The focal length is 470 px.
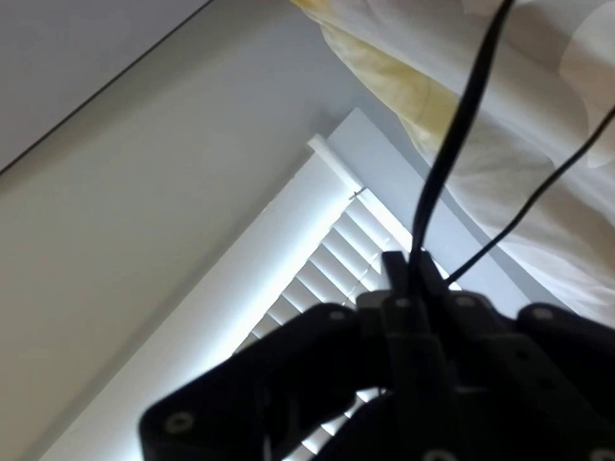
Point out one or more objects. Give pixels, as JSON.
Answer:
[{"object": "black clock cable", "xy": [462, 129]}]

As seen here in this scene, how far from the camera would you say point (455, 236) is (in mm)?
925

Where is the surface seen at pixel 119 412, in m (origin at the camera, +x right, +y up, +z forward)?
(-0.316, -0.306, 0.799)

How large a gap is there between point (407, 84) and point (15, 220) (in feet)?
2.255

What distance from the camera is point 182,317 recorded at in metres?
0.852

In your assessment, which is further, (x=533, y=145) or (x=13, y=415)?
(x=13, y=415)

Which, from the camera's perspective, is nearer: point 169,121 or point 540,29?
point 540,29

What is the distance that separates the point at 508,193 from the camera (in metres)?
0.617

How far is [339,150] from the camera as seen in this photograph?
997 millimetres

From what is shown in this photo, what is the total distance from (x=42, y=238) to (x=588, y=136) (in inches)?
32.93

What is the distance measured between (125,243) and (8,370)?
0.899ft

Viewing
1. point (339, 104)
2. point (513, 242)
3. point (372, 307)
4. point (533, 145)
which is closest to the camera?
point (372, 307)

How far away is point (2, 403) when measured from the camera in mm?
776

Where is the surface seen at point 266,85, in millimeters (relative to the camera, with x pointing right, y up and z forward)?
(-87, 314, 1019)

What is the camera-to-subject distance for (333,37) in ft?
2.123

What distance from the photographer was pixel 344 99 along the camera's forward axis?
1.078m

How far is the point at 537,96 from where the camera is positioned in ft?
1.586

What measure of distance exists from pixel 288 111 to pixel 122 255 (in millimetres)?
456
